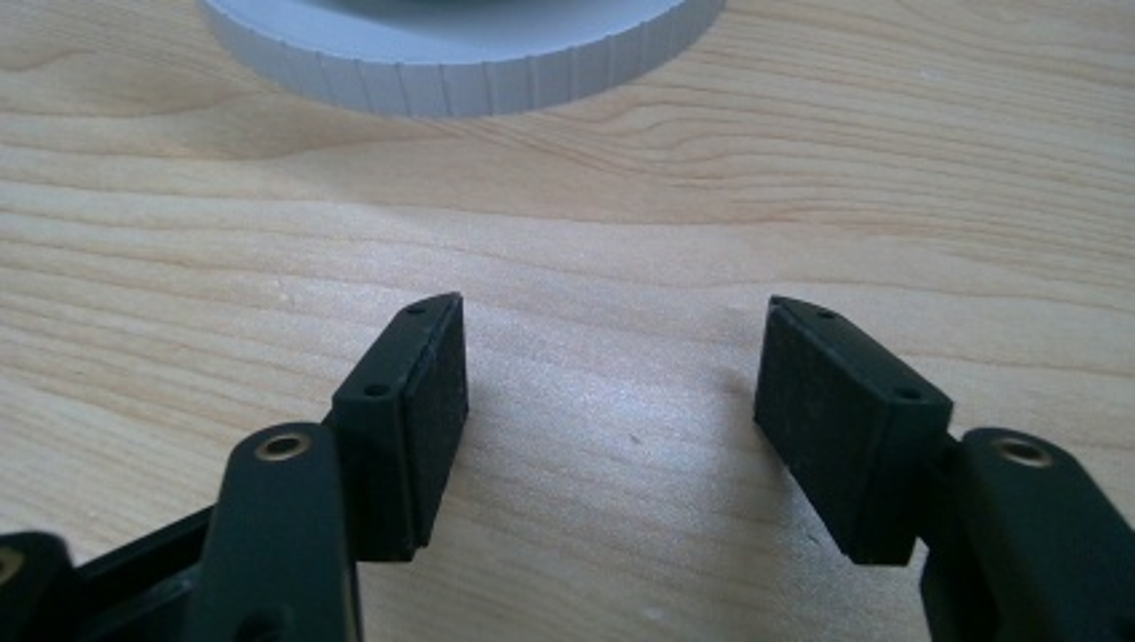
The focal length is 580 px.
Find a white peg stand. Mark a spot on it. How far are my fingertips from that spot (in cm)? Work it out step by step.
Where the fingertips would meet: at (612, 354), depth ≈ 11.2 cm
White peg stand: at (434, 60), depth ≈ 13.4 cm
Forward = object depth - fingertip depth = 13.4 - 11.2 = 2.2 cm
Right of the fingertips ≈ -3.9 cm
Down from the fingertips ≈ -6.7 cm
Total distance = sqrt(forward^2 + right^2 + down^2) = sqrt(2.2^2 + (-3.9)^2 + (-6.7)^2) = 8.1 cm
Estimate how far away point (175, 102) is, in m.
0.147
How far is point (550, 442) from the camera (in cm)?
10.5
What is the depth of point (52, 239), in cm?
12.6
